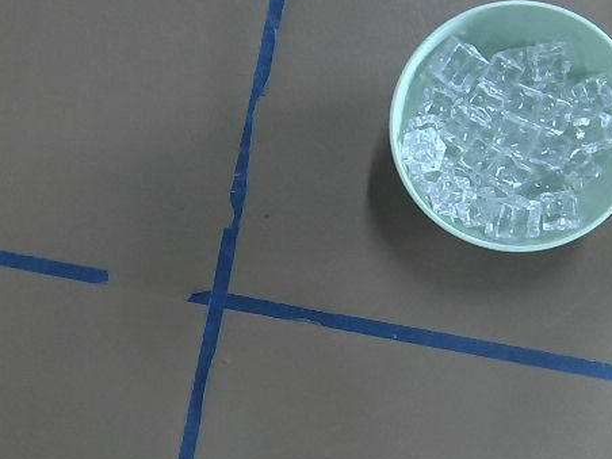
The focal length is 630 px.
Distance from camera to the spot at [276, 29]: does it exceed 270mm?
A. Yes
B. No
-> A
Camera distance of the spot at [210, 169]?
A. 814mm
B. 403mm
-> B
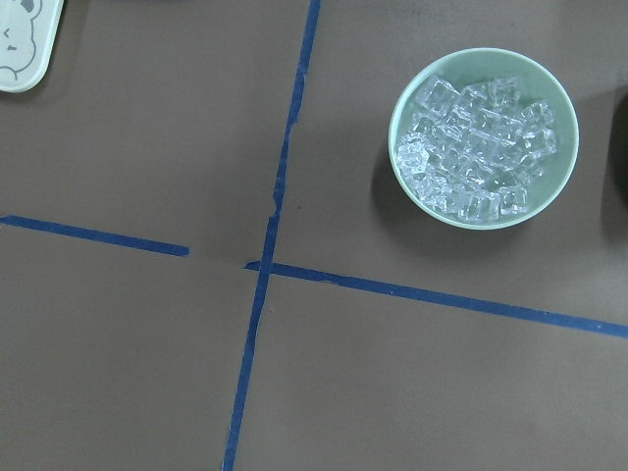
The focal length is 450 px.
Distance from camera to the spot at [119, 20]: does it exceed 200mm?
A. No
B. Yes
-> B
Camera distance of the spot at [147, 158]?
A. 197mm
B. 288mm
C. 421mm
-> C
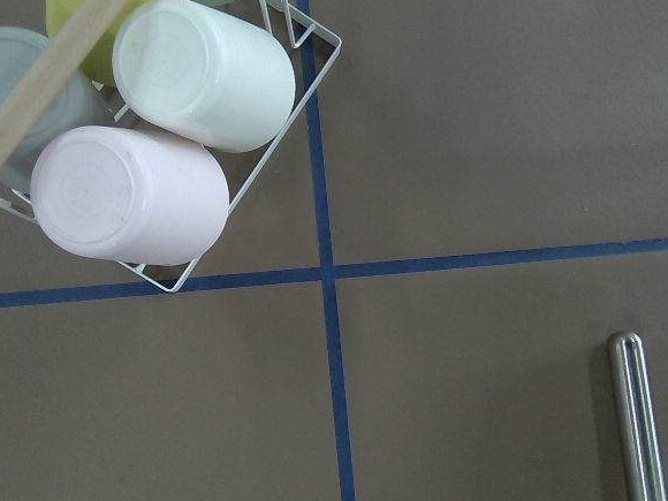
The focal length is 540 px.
Distance from camera to the spot at [593, 147]: does it exceed 870mm?
A. Yes
B. No
-> B
Camera distance of the spot at [402, 69]?
A. 594mm
B. 421mm
-> B
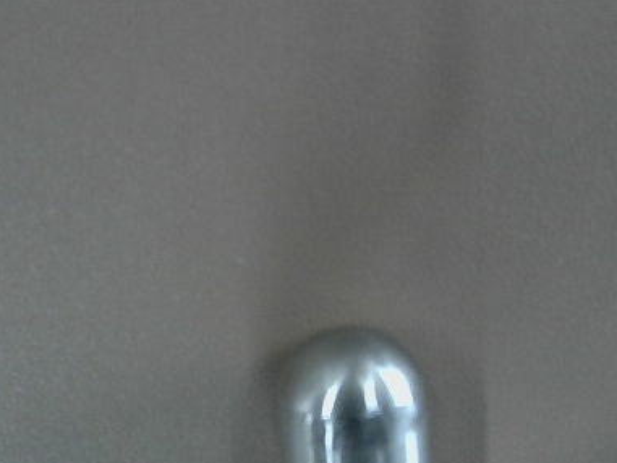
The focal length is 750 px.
Distance from camera to the spot at [365, 133]: does it exceed 200mm?
A. Yes
B. No
-> B
Camera distance of the spot at [489, 148]?
A. 15mm
B. 60mm
C. 119mm
D. 30mm
-> C
